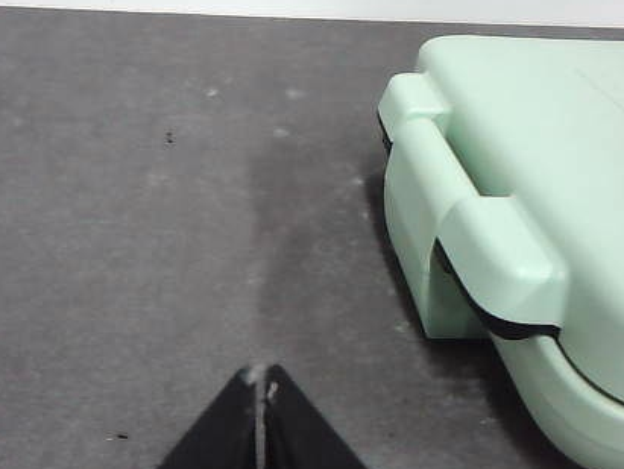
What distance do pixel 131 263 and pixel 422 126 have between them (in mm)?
154

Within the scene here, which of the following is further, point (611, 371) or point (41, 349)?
point (41, 349)

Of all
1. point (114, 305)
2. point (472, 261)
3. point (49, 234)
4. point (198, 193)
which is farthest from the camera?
point (198, 193)

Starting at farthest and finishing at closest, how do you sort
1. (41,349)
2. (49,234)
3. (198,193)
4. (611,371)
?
(198,193), (49,234), (41,349), (611,371)

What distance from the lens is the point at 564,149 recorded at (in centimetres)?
27.8

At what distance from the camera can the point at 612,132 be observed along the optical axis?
0.295 m

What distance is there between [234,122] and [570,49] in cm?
21.5

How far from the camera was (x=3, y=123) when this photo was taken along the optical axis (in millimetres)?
443

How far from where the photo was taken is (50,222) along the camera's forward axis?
35.6 cm

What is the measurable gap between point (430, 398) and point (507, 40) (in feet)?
0.693

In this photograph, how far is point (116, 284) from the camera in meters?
0.320

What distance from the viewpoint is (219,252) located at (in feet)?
1.144

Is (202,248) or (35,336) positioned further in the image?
(202,248)

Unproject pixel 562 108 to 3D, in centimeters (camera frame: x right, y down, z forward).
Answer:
(11.0, -5.6, 31.4)

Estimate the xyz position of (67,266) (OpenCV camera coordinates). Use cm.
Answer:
(-11.8, 1.6, 32.7)

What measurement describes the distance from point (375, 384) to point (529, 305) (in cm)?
8.0

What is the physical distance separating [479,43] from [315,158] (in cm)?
12.1

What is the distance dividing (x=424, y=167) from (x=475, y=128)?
30mm

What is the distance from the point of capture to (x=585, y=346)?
8.55 inches

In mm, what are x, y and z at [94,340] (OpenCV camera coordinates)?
(-92, 45, 289)

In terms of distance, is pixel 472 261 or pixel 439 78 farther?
pixel 439 78

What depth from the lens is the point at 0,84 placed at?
495 millimetres

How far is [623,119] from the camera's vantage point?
1.007 ft
